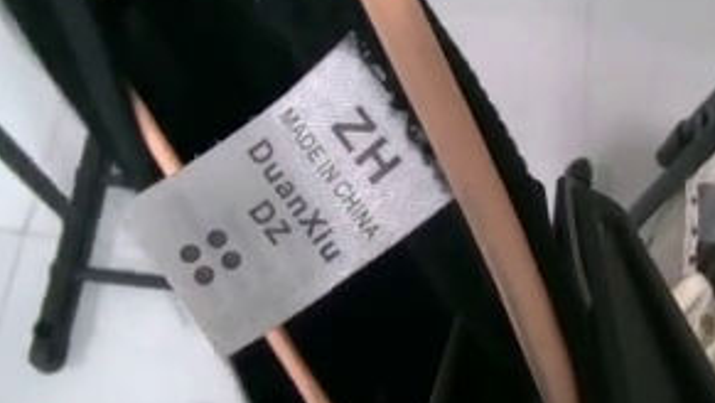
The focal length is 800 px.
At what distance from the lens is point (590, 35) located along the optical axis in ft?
4.290

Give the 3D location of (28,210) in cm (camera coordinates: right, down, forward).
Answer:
(-44.4, 1.3, 117.1)

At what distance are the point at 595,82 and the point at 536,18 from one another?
0.485 ft

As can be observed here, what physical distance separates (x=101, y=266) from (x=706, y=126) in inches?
32.47

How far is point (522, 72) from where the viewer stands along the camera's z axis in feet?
4.209

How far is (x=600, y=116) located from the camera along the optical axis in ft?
4.132

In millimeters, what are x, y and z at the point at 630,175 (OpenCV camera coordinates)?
(437, -42, 1224)

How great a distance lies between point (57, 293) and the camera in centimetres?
110.3

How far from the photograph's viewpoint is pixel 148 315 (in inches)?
44.41

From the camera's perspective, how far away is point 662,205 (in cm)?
80.5

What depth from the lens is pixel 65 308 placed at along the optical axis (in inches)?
43.37

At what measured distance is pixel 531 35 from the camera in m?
1.305

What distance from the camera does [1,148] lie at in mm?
903

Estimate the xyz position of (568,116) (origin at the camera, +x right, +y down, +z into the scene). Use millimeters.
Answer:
(344, -138, 1259)
